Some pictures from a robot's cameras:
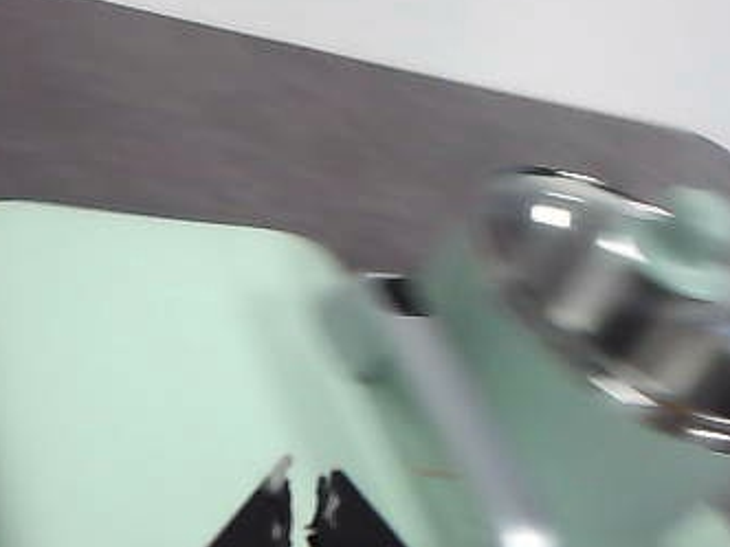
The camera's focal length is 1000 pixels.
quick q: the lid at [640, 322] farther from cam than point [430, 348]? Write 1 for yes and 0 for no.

1

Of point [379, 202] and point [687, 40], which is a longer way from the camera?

point [687, 40]

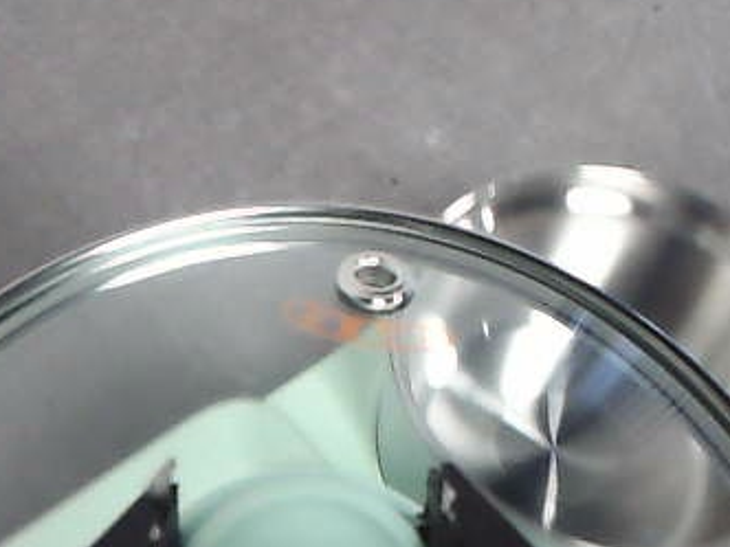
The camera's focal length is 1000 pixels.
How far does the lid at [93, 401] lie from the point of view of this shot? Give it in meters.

0.161 metres

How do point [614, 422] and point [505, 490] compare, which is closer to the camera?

point [614, 422]

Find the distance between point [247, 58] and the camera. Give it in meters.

0.607 metres

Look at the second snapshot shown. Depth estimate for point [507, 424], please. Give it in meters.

0.194 metres

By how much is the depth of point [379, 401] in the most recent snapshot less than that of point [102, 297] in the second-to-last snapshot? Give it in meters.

0.112 metres

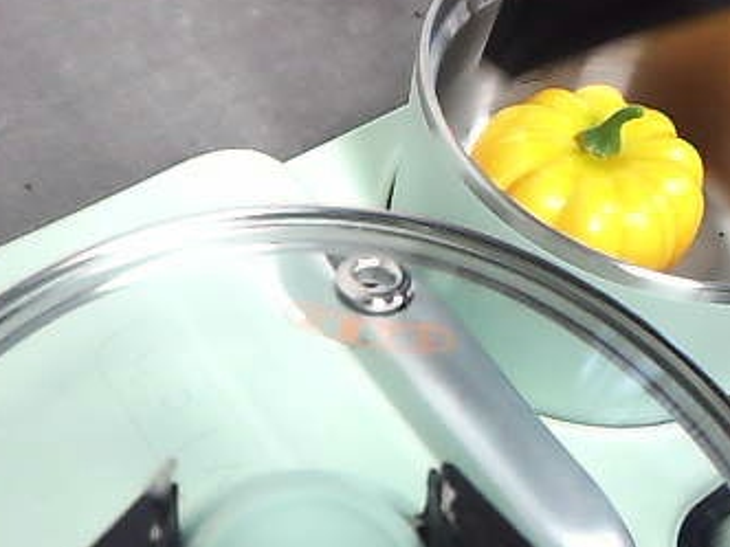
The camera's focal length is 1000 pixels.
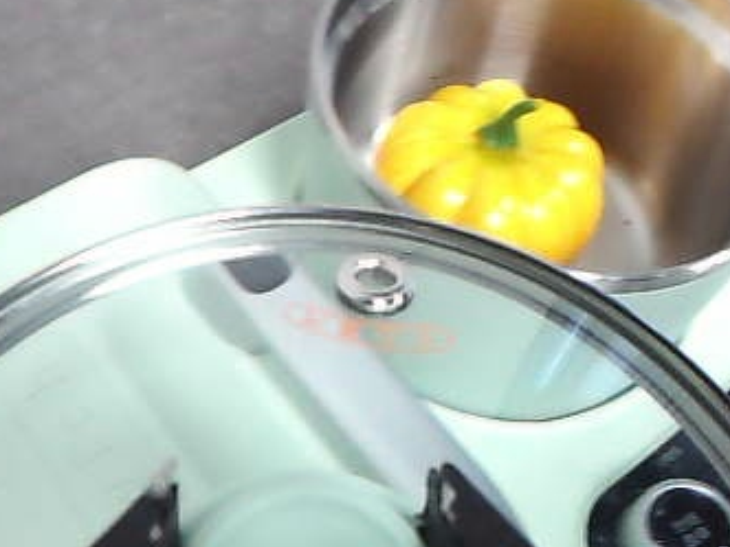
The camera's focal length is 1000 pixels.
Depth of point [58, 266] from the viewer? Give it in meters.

0.170 metres

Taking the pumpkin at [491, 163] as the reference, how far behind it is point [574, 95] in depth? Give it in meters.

0.056 metres

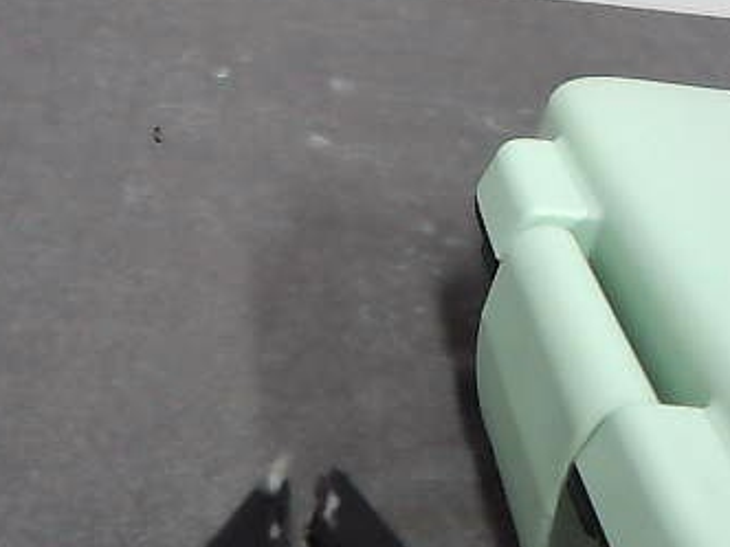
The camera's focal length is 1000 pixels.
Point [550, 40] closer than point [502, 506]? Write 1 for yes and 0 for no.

0

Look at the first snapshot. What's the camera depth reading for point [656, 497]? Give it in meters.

0.374 metres

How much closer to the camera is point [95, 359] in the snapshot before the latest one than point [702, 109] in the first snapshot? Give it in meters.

0.822 metres

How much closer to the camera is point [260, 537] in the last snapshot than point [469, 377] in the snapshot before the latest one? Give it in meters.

0.224 metres

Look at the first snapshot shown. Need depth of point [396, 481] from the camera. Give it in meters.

0.339 metres

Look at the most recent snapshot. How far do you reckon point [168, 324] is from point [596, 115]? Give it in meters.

0.156 metres

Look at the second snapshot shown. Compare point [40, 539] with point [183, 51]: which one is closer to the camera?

point [40, 539]

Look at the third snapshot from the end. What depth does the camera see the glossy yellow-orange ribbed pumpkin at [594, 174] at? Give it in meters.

0.341 metres

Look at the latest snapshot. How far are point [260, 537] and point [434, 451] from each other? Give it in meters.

0.211 metres

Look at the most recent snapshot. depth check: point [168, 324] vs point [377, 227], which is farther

point [377, 227]

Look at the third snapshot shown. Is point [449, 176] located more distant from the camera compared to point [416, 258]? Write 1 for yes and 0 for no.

1

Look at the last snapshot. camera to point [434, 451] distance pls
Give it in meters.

0.307 metres

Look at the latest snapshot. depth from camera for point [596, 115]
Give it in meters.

0.320 metres

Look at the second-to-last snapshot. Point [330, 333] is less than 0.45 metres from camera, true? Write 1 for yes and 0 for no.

1

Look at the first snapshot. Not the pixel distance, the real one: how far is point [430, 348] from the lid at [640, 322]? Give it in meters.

0.101 metres

